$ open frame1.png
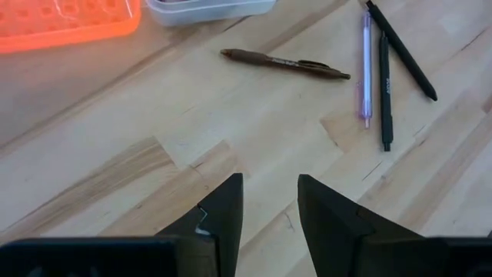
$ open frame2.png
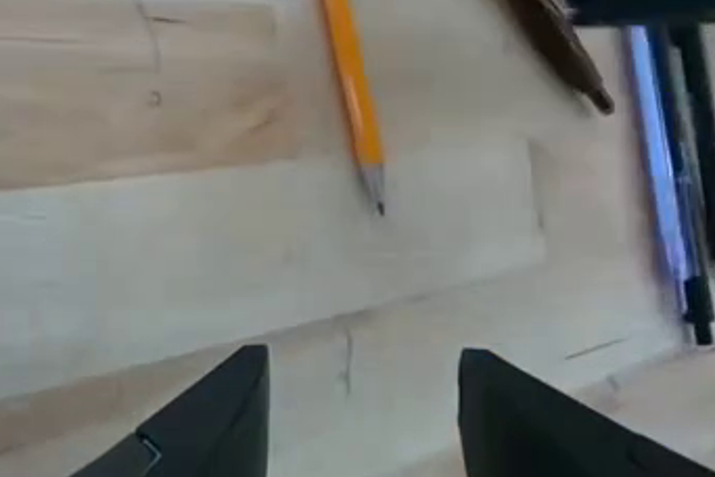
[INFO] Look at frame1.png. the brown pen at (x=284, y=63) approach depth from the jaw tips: 18 cm
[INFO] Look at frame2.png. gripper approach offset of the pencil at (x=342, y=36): 11 cm
